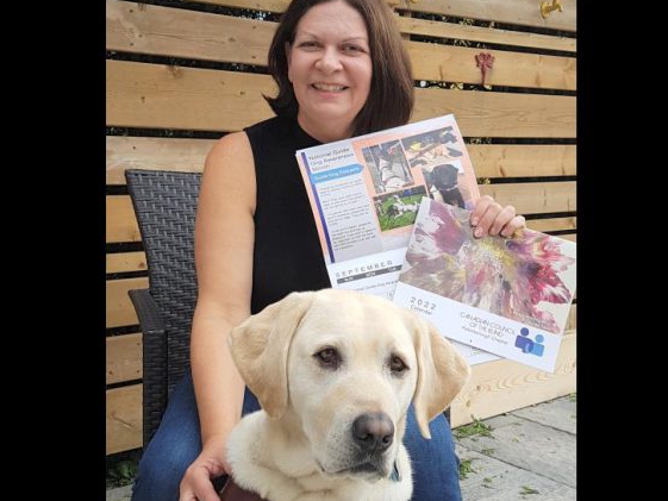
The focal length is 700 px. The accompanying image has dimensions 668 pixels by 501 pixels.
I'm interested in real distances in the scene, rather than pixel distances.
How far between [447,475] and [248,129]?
1.03 m

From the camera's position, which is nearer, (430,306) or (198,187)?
(430,306)

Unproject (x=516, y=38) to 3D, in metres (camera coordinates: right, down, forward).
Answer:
(1.15, -1.34, 4.38)

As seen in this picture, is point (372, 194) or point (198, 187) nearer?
point (372, 194)

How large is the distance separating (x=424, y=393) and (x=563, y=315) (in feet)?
1.19

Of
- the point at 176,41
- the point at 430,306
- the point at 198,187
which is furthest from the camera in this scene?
the point at 176,41

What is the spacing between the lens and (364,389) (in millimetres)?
1118

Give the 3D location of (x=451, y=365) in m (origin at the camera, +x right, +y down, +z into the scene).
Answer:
(0.21, 0.21, 1.27)

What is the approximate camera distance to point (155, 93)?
297cm

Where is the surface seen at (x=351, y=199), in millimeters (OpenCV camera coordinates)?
(38, -109, 1486)

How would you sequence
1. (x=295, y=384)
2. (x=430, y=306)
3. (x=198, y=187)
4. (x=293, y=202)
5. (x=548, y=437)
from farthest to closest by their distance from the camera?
1. (x=548, y=437)
2. (x=198, y=187)
3. (x=293, y=202)
4. (x=430, y=306)
5. (x=295, y=384)

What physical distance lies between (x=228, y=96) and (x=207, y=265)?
1.63 meters

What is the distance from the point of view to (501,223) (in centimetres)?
148

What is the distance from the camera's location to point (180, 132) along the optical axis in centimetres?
314

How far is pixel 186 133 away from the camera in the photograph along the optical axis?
3157mm

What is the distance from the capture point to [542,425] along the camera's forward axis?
3985 mm

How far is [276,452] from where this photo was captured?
50.0 inches

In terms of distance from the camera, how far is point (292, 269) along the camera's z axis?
1.69m

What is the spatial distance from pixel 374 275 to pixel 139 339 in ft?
6.61

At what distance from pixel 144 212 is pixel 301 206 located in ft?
2.34

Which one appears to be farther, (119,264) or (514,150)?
(514,150)

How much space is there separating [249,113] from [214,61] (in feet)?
0.90

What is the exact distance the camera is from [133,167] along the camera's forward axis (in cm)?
297
